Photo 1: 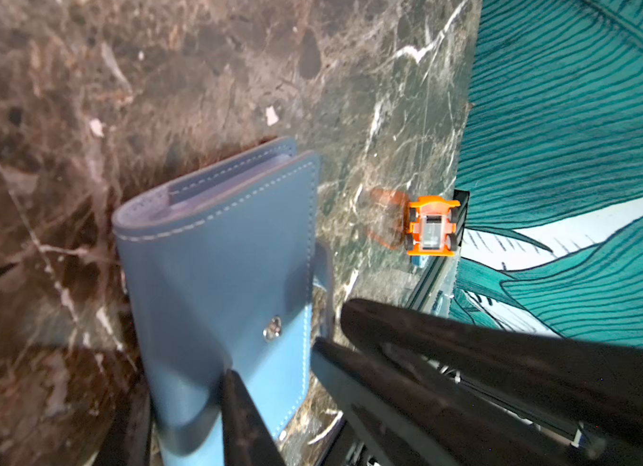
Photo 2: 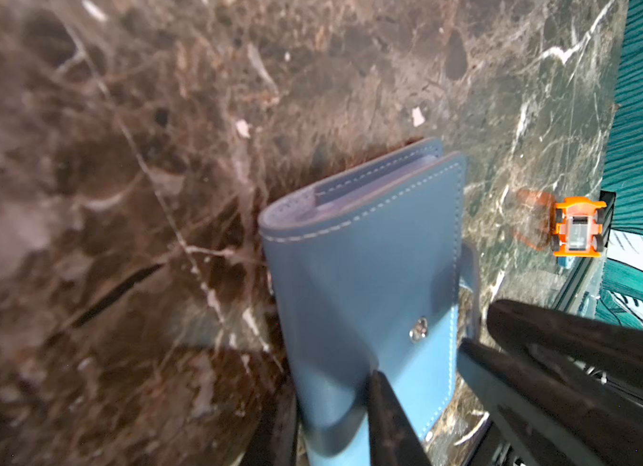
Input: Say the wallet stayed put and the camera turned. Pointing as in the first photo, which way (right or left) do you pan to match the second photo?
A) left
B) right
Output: A
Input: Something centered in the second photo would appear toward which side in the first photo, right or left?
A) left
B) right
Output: A
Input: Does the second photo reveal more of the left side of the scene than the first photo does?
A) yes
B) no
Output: A
